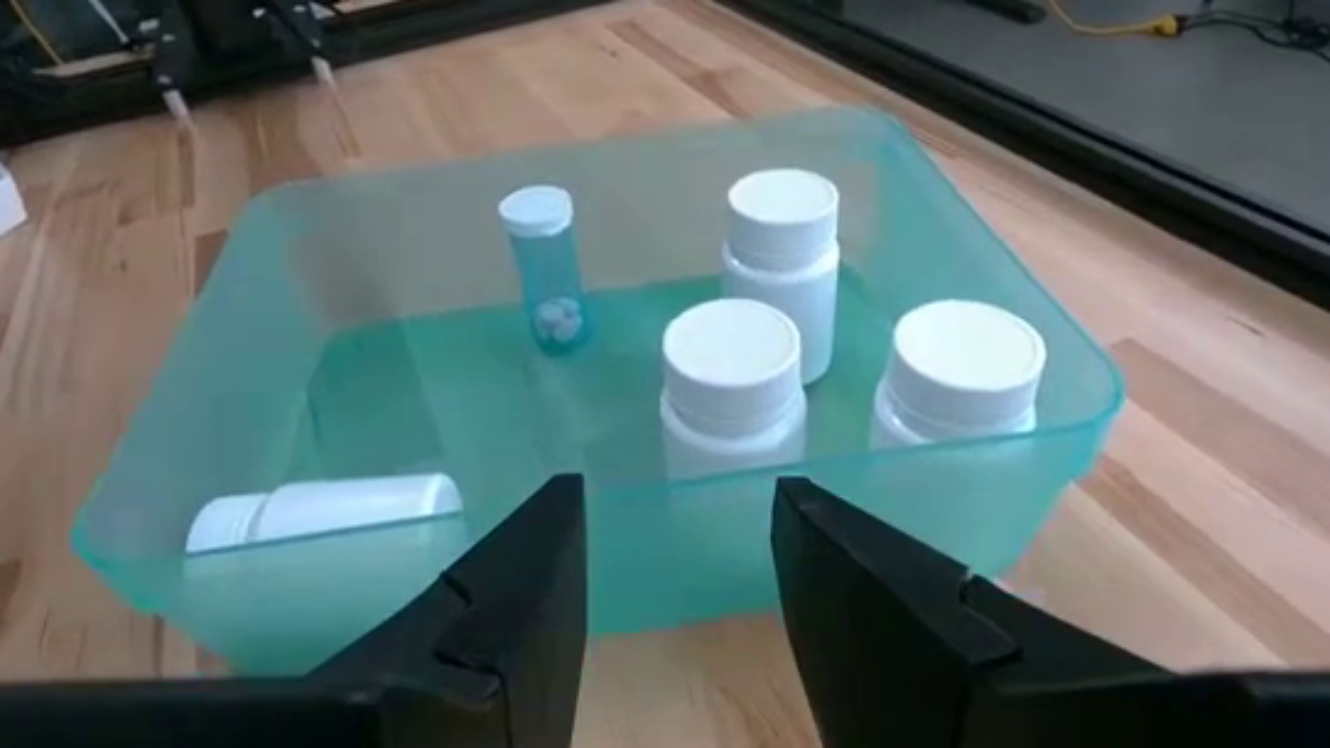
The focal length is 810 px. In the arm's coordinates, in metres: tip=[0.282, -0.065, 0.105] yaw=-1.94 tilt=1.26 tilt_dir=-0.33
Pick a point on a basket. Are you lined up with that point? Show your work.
Basket: pixel (995, 457)
Going straight down, the gripper lands: below the picture
Gap right in the picture ≈ 0.068 m
Gap up in the picture ≈ 0.052 m
Picture right, in the arm's axes = (cos(yaw), sin(yaw)) = (cos(-1.94), sin(-1.94)) = (-0.361, -0.933)
Picture up, in the arm's axes = (-sin(yaw), cos(yaw)) = (0.933, -0.361)
Move = gap right × picture right + gap up × picture up = 0.068 × (-0.361, -0.933) + 0.052 × (0.933, -0.361) = (0.024, -0.082) m
Target = tip + move = (0.282, -0.065) + (0.024, -0.082) = (0.306, -0.147) m
Length of the move = √(0.024² + (-0.082)²) = 0.085 m
Lined up (within 0.02 m)? 0.085 ≥ 0.02, so no
